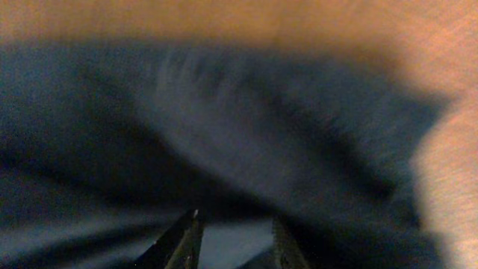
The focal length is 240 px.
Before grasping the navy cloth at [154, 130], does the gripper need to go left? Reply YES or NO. YES
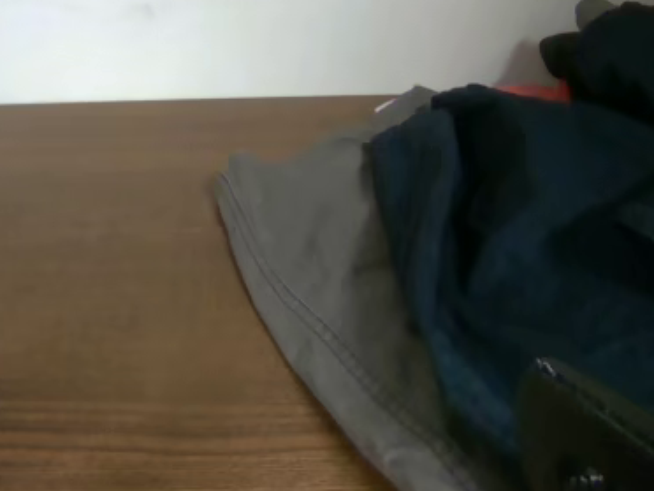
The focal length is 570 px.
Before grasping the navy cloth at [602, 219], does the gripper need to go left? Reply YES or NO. NO
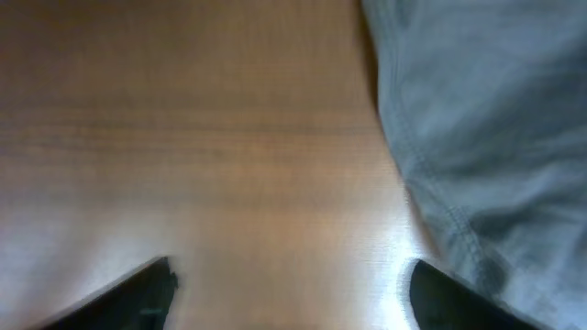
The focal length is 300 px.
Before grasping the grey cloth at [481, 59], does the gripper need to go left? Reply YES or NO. NO
